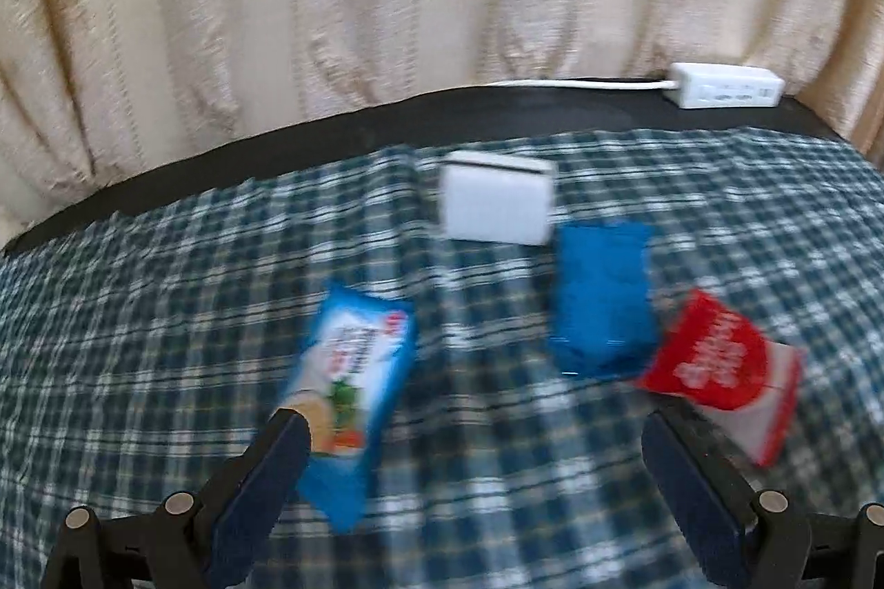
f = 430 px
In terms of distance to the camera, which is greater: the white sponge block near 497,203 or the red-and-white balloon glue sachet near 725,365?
Comparing the red-and-white balloon glue sachet near 725,365 and the white sponge block near 497,203, the more distant object is the white sponge block.
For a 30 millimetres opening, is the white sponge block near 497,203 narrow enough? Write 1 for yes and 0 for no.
0
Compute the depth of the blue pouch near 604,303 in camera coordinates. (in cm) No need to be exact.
Looking through the camera, the blue pouch near 604,303 is about 20 centimetres away.
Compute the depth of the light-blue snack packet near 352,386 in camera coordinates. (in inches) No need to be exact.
Seen from the camera, the light-blue snack packet near 352,386 lies at a depth of 7 inches.
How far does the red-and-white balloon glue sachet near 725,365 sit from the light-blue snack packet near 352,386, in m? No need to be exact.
The light-blue snack packet near 352,386 and the red-and-white balloon glue sachet near 725,365 sit about 0.17 metres from each other.
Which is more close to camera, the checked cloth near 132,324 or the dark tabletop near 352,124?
Weighing the checked cloth near 132,324 against the dark tabletop near 352,124 for camera distance, the nearer is the checked cloth.
